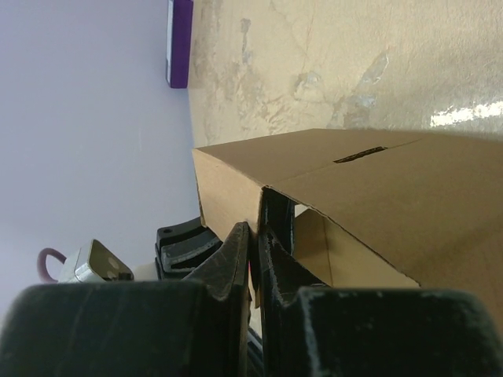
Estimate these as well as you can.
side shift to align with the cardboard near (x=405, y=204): 0.052 m right
